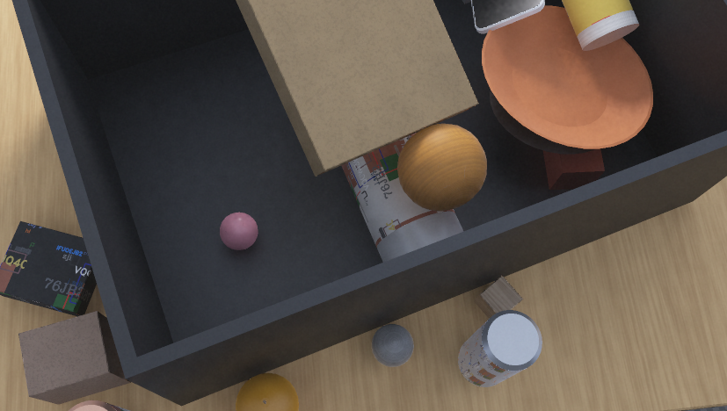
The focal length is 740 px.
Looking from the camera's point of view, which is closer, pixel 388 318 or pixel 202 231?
pixel 388 318

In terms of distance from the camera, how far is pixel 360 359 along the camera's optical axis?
2.507ft

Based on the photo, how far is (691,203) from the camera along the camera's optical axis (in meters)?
0.842

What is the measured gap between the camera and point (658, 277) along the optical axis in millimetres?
810

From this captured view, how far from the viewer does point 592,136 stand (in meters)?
0.748

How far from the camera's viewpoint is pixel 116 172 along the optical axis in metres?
0.805

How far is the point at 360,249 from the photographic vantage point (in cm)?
80.1

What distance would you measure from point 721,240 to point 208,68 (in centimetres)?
61.4

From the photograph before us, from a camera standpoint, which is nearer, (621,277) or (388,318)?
(388,318)

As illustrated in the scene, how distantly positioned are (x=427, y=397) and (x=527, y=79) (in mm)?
346

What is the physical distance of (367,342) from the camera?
77.0 cm

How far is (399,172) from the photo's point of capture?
69.3cm

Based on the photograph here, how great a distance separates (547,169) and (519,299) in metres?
0.167

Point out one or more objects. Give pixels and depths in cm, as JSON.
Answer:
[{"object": "can", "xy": [500, 349], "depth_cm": 64.0}, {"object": "box", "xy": [47, 270], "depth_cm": 74.8}, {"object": "plate", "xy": [567, 82], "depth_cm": 79.1}, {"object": "cube", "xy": [497, 298], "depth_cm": 76.0}]

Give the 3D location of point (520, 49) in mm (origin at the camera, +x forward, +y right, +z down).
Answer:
(799, 169, -168)

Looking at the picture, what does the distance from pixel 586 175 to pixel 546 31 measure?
0.536ft

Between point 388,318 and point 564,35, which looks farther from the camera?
point 564,35

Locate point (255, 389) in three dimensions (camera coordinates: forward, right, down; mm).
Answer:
(698, -102, 173)
